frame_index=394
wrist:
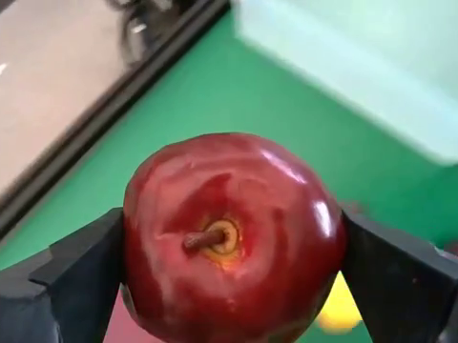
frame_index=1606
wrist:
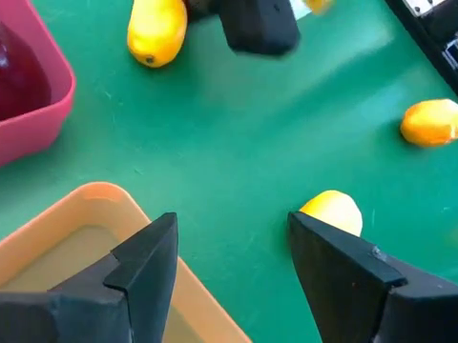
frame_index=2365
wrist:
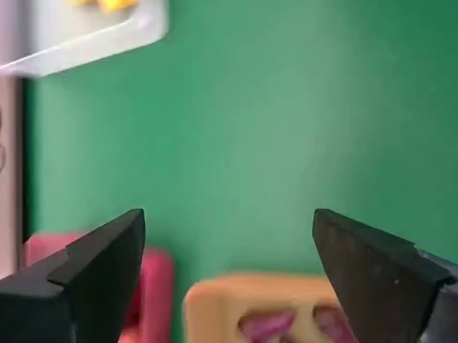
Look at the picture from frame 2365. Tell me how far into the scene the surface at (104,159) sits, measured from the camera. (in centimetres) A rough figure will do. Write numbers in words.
Forty centimetres

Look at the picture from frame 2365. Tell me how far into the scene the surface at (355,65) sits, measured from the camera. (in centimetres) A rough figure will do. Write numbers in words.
Twenty-nine centimetres

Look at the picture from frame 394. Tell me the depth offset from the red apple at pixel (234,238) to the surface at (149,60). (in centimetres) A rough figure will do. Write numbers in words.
Twenty centimetres

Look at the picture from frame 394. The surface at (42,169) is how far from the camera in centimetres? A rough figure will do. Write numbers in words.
Twenty-four centimetres

